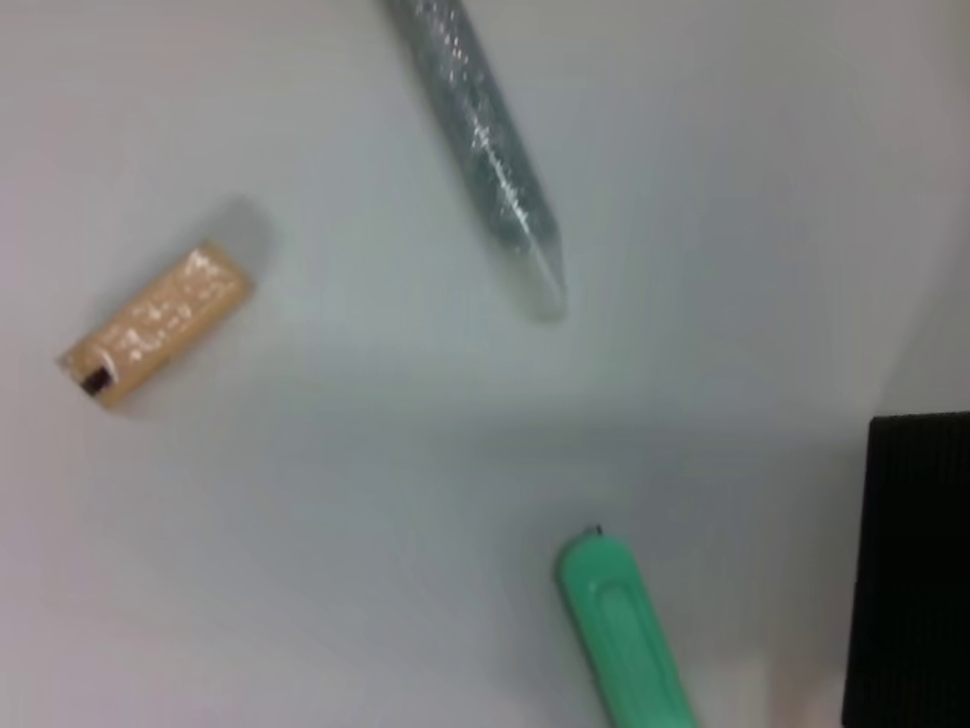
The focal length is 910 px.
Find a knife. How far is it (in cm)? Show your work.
Location: (625, 645)
Edge pixels: (584, 651), (659, 623)
Span in pixels = sqrt((659 - 584)**2 + (651 - 623)**2) = 80 px
Actual span ~ 1.6 cm
Depth = focal length * actual span / span in pixels = 910 * 1.6 / 80 = 18.2 cm
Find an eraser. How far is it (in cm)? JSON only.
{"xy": [153, 325], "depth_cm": 15.2}
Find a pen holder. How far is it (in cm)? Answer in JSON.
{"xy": [910, 577], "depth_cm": 19.3}
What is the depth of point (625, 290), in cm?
20.0
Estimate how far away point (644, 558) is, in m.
0.20
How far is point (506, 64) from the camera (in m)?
0.20
